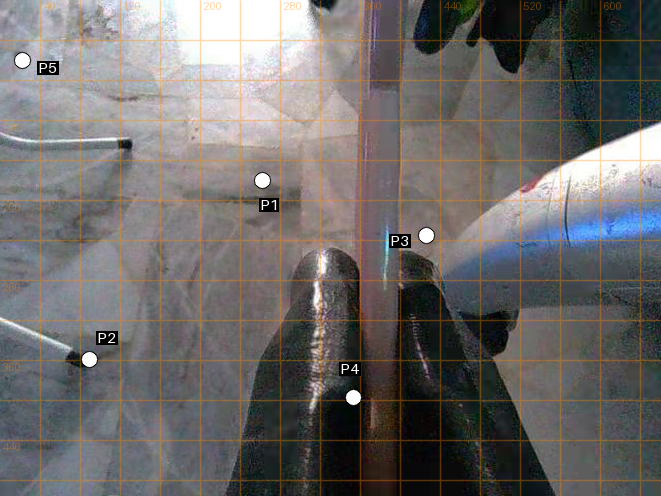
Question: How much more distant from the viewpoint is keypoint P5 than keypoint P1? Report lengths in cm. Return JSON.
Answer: {"answer_cm": 16.7}

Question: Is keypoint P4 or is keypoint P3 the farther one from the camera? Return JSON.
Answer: {"answer": "keypoint P3"}

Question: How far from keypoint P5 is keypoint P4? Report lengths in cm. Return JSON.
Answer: {"answer_cm": 136.4}

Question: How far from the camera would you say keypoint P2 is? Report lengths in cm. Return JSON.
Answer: {"answer_cm": 73.0}

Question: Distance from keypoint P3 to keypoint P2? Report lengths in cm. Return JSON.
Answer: {"answer_cm": 66.2}

